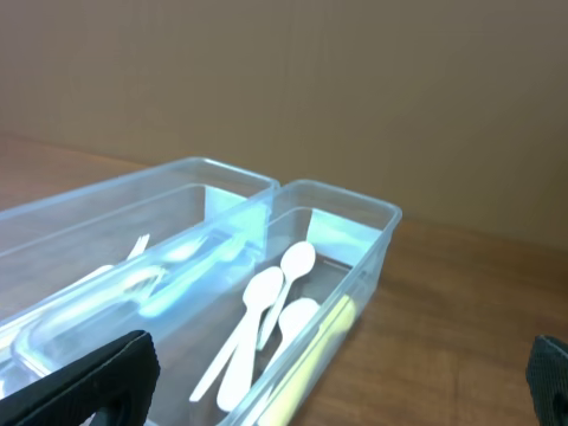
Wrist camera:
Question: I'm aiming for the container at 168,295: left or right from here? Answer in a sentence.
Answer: In this image, the container at 168,295 sits on the gripper's left.

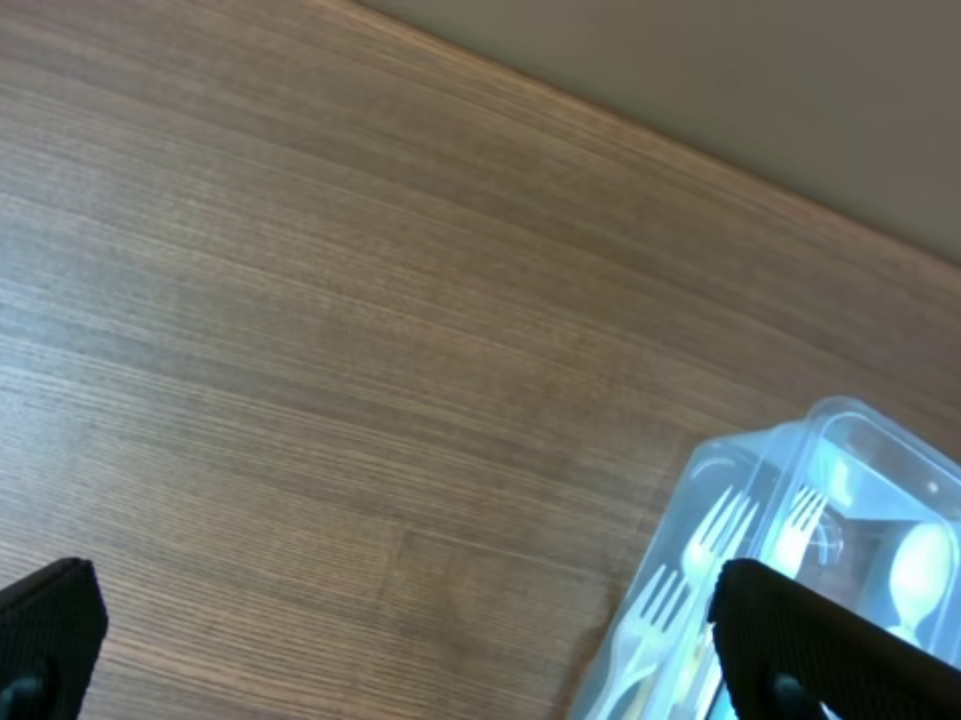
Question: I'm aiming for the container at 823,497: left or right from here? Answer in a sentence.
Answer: In this image, the container sits on the gripper's right.

